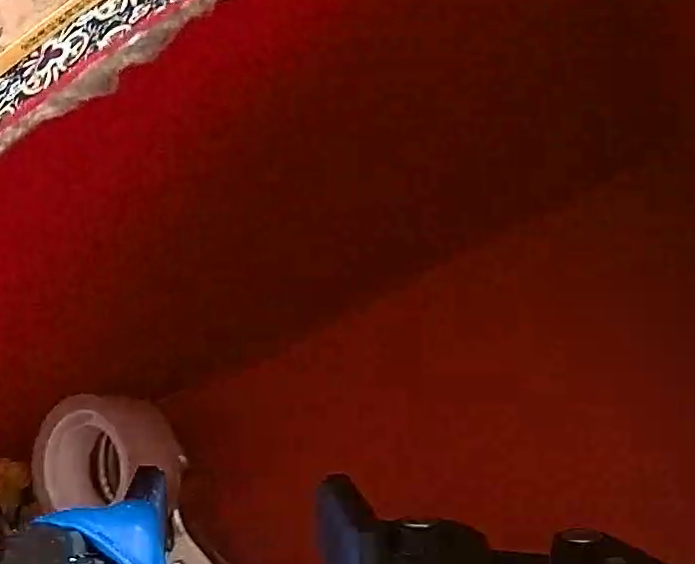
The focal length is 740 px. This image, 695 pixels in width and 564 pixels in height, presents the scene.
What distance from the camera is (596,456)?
17.7 centimetres

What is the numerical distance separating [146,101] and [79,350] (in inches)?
3.47

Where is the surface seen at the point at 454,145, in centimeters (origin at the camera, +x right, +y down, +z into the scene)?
(2.4, -3.0, 15.9)

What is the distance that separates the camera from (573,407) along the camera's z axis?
183mm

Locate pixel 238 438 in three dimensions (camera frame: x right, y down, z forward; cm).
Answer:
(-3.2, 4.6, 21.4)

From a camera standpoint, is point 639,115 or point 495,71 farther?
point 639,115

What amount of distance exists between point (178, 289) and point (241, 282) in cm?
1.6

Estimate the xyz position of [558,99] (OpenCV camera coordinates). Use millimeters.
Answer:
(46, -39, 154)

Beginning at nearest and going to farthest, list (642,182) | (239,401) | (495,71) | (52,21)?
(495,71) < (642,182) < (239,401) < (52,21)

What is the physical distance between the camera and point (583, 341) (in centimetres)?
18.7

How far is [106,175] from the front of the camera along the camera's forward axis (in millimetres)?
132

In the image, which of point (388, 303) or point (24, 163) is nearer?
point (24, 163)

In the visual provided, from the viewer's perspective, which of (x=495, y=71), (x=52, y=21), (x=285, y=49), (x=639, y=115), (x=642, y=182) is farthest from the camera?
(x=52, y=21)

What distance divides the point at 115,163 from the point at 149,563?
72mm

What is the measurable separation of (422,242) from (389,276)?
0.054 feet

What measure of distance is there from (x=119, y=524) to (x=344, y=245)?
0.323 feet

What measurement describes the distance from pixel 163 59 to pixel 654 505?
149mm

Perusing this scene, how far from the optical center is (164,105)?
0.401 ft

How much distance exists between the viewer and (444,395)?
197mm

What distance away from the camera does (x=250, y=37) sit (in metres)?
0.115

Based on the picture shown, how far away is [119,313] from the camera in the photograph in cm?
17.5

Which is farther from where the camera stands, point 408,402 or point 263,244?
point 408,402

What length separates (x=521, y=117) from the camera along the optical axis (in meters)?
0.157
